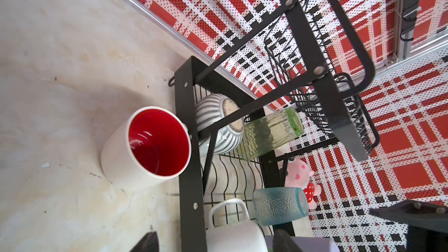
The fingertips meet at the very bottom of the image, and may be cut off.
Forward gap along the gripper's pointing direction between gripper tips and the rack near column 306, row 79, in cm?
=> About 12.2 cm.
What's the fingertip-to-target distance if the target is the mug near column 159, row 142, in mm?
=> I estimate 198 mm.
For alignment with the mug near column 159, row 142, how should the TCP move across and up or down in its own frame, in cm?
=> Move the gripper 8.2 cm to the left and 3.8 cm down.
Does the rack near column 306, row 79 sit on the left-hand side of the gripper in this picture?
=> no
